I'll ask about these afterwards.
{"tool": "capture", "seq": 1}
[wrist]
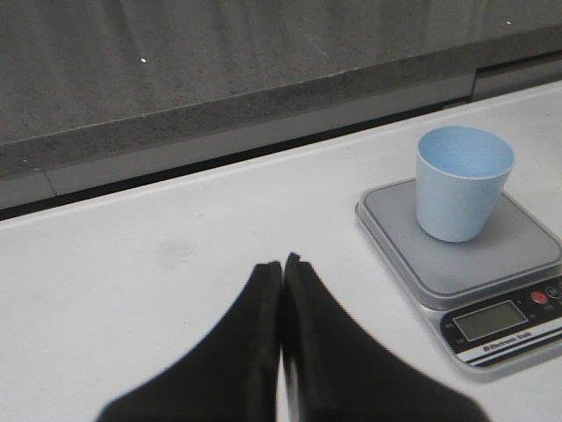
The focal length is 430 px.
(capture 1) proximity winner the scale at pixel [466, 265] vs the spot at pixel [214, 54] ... scale at pixel [466, 265]
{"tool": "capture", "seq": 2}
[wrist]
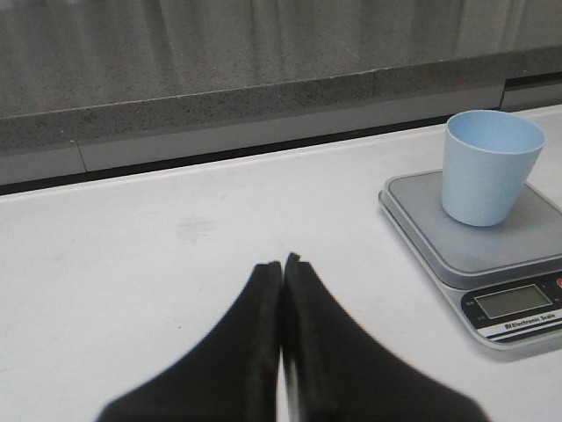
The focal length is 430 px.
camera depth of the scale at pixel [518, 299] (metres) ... 0.342
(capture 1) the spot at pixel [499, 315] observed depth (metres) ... 0.352
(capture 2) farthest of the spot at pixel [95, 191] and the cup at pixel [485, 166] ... spot at pixel [95, 191]
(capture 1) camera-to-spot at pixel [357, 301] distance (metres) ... 0.390
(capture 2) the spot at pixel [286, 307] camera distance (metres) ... 0.109
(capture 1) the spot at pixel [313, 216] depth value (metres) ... 0.482
